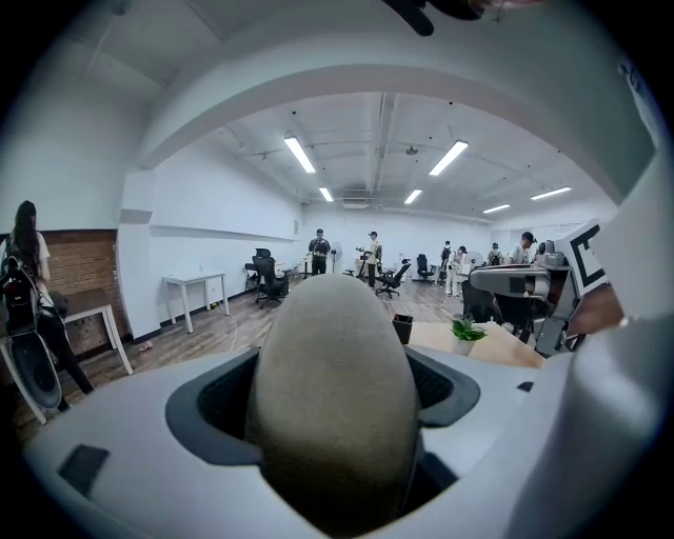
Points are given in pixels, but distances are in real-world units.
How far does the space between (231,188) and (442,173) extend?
555.4cm

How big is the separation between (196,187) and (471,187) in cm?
740.2

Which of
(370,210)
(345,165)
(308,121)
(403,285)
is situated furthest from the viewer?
(370,210)

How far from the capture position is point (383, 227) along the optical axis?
19.682 ft

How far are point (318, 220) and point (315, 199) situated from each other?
0.88 m

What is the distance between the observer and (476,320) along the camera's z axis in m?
1.31

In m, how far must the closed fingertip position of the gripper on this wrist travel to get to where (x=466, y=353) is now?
0.71

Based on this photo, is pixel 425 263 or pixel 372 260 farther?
pixel 425 263

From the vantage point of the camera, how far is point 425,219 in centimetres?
571.9

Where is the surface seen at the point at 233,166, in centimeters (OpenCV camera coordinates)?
(-209.7, -209.9, 261.6)

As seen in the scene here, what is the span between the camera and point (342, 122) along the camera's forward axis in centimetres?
223.0

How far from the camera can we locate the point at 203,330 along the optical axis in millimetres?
1795

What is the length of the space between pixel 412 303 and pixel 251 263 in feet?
12.89

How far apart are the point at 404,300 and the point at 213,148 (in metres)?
5.23

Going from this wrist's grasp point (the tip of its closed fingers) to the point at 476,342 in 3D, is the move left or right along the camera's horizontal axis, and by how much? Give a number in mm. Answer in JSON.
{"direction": "right", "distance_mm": 691}

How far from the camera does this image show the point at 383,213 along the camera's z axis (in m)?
5.97

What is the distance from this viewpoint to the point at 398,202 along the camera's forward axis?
5.60 m

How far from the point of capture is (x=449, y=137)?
230.6cm

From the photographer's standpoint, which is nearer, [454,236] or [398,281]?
[398,281]

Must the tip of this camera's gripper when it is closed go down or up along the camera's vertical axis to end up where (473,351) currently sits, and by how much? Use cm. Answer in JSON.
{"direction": "down", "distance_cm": 32.1}

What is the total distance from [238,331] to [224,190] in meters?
2.62

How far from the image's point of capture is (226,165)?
245.1cm

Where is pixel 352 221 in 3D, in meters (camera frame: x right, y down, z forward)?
(0.689, -1.876, 6.186)

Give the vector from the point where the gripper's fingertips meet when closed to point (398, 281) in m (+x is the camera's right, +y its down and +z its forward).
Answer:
(1.578, 0.279, 3.688)

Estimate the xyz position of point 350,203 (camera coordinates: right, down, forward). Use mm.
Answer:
(568, -2438, 5709)

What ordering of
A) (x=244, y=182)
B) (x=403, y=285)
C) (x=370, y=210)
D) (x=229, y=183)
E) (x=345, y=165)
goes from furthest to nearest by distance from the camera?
(x=370, y=210)
(x=403, y=285)
(x=345, y=165)
(x=244, y=182)
(x=229, y=183)

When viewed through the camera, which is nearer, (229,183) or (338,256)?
(229,183)
